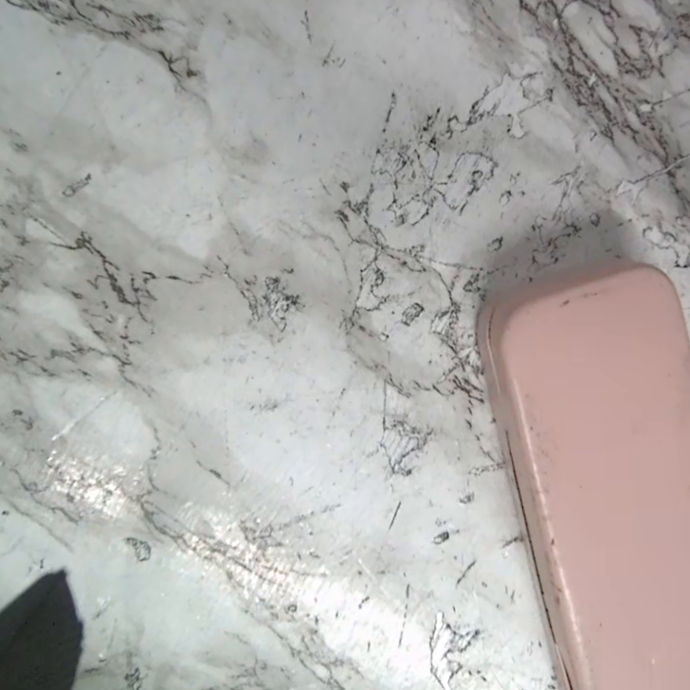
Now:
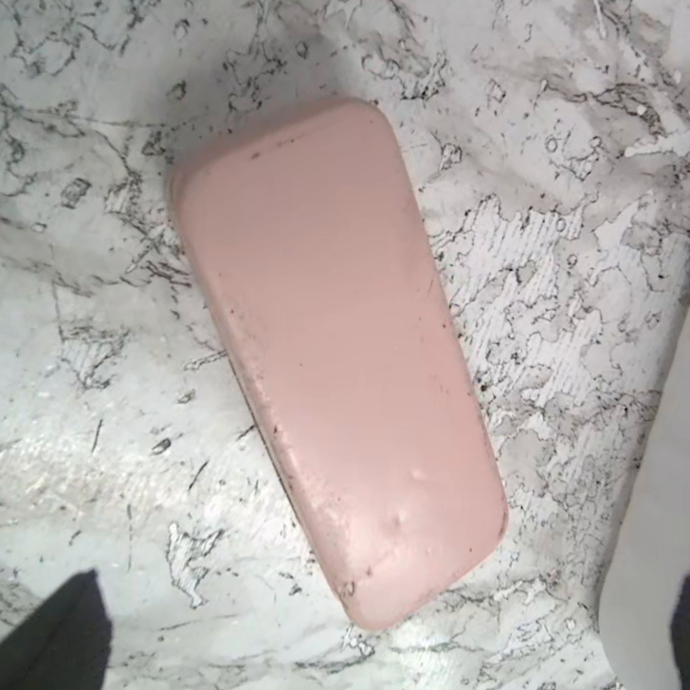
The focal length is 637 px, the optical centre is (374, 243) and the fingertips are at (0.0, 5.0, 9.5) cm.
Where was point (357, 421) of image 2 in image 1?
[624, 552]
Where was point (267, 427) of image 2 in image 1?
[542, 539]
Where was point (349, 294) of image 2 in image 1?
[629, 431]
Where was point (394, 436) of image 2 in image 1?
[656, 576]
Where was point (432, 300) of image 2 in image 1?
out of view
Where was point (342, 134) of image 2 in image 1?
[637, 293]
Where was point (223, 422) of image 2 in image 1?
[492, 527]
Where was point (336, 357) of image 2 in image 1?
[612, 486]
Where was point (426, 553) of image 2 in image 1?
out of view
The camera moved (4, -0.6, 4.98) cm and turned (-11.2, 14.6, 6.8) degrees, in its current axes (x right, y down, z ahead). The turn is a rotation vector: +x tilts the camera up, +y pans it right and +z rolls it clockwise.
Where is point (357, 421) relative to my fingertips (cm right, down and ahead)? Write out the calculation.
In image 1: (624, 552)
Lens distortion: small
Corrected for the turn = (624, 552) rotated by (11.2, -14.6, -6.8) degrees = (463, 377)
Shift in x = 463 − 357 = 106 px
Pixels from centre = 463 − 374 = 89 px
Depth = (focal length × move right − pixels from centre × move ahead) ÷ shift = (637 × 4 − 89 × 4.98) ÷ 106 = (2548 − 443.22) ÷ 106 = 2104.78 ÷ 106 = 19.9 cm
Right of the camera ≈ -0.5 cm
Down from the camera ≈ 5.2 cm
From the fingertips = (right, down, depth) − fingertips = (-0.5, 5.2, 19.9) − (0.0, 5.0, 9.5) = (-0.5, 0.2, 10.4) cm
Is that point where the fingertips would close? no
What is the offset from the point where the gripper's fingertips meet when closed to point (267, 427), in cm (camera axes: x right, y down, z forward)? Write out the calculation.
In image 1: (542, 539)
Lens distortion: small
Corrected for the turn = (542, 539) rotated by (11.2, -14.6, -6.8) degrees = (394, 380)
Shift in x = 394 − 267 = 127 px
Pixels from centre = 394 − 374 = 20 px
Depth = (focal length × move right − pixels from centre × move ahead) ÷ shift = (637 × 4 − 20 × 4.98) ÷ 127 = (2548 − 99.6) ÷ 127 = 2448.4 ÷ 127 = 19.3 cm
Right of the camera ≈ -3.3 cm
Down from the camera ≈ 5.2 cm
From the fingertips = (right, down, depth) − fingertips = (-3.3, 5.2, 19.3) − (0.0, 5.0, 9.5) = (-3.3, 0.2, 9.8) cm
Is that point where the fingertips would close? no
